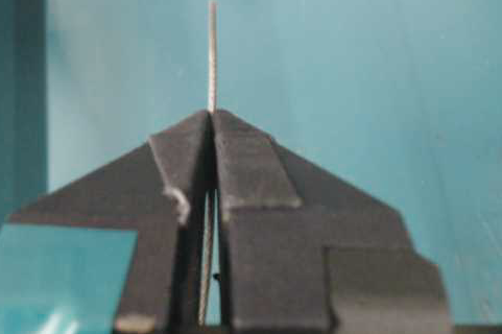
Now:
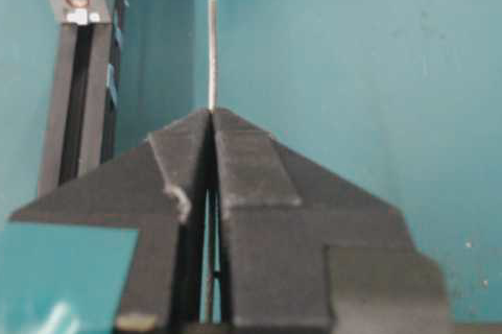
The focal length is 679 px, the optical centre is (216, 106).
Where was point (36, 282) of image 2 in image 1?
on the gripper
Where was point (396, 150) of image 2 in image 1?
[233, 101]
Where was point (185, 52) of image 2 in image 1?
[35, 8]
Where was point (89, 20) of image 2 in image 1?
out of view
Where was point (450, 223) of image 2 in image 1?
hidden
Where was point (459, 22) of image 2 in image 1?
out of view
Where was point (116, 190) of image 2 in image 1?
on the gripper
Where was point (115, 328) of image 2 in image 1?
on the gripper
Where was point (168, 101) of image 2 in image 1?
[20, 64]
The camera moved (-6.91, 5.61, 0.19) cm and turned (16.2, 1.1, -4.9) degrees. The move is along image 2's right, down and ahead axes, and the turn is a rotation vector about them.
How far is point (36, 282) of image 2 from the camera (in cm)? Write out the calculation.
Match in image 1: it moves with the camera, so can't triangulate
Depth by eye ≈ 6.7 cm
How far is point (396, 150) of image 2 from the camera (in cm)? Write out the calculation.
Match in image 1: (233, 101)
Lens distortion: small
Corrected for the turn = (233, 101) rotated by (-16.2, -1.1, 4.9) degrees = (212, 299)
Disparity in x = 212 - 396 = -184 px
Pixels from centre = 212 - 216 = -4 px
Depth = (focal length * move right - pixels from centre * move ahead) / disparity = (679 * (-6.91) - (-4) * 0.19) / (-184) = (-4691.89 - (-0.76)) / (-184) = -4691.13 / (-184) = 25.5 cm
